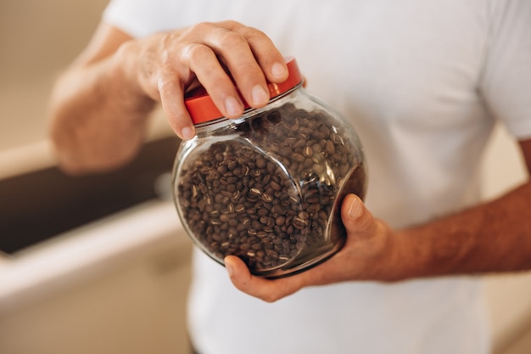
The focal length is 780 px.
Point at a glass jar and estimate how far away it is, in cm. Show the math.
Location: (268, 179)
Edges: (192, 238), (344, 121)
Size in the image = √((344 - 192)² + (238 - 121)²) = 192 px
Physical size ≈ 15.9 cm
Depth = focal length · physical size / size in the image = 780 · 15.9 / 192 = 64.6 cm
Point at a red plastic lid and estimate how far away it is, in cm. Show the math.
Location: (212, 113)
Edges: (188, 111), (301, 75)
Size in the image = √((301 - 188)² + (111 - 75)²) = 119 px
Physical size ≈ 9.4 cm
Depth = focal length · physical size / size in the image = 780 · 9.4 / 119 = 61.6 cm
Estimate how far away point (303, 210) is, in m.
0.642
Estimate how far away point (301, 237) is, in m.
0.651
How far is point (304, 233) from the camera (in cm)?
64.9
